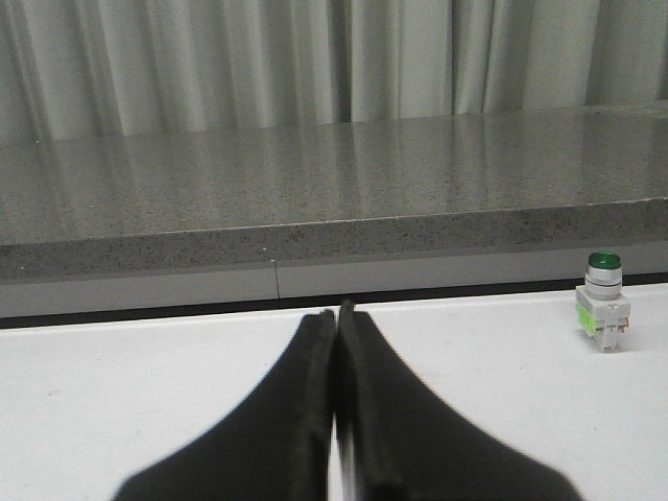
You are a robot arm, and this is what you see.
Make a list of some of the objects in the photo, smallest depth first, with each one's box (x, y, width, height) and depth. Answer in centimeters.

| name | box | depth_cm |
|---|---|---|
| white bottle with green cap | [576, 252, 54, 99] | 42.3 |
| gray curtain | [0, 0, 668, 143] | 108.5 |

